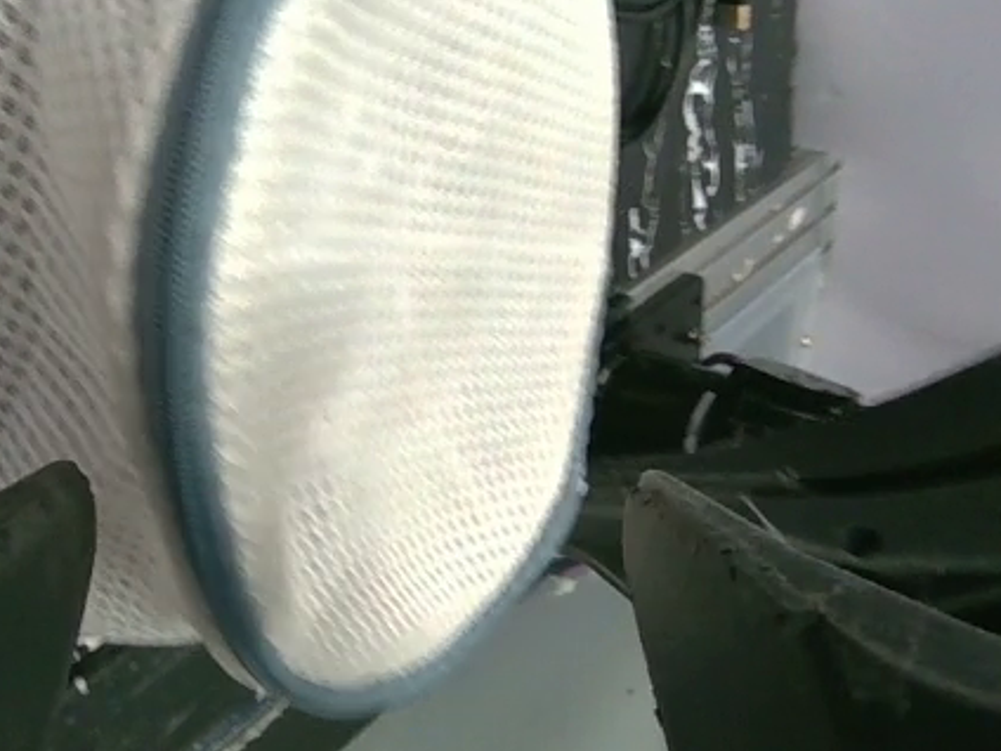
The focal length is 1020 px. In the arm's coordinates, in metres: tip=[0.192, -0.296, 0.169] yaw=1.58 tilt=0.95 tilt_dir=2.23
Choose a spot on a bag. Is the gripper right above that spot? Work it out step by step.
Bag: pixel (171, 234)
Where the gripper would land: (297, 456)
Offset right in the picture ≈ -0.022 m
Offset up in the picture ≈ 0.039 m
Picture right, in the arm's axes = (cos(yaw), sin(yaw)) = (cos(1.58), sin(1.58)) = (-0.009, 1.000)
Picture up, in the arm's axes = (-sin(yaw), cos(yaw)) = (-1.000, -0.009)
Move = offset right × picture right + offset up × picture up = -0.022 × (-0.009, 1.000) + 0.039 × (-1.000, -0.009) = (-0.039, -0.022) m
New position = tip + move = (0.192, -0.296) + (-0.039, -0.022) = (0.153, -0.318) m
Distance to move = √((-0.039)² + (-0.022)²) = 0.045 m
Lined up (within 0.02 m)? 0.045 ≥ 0.02, so no
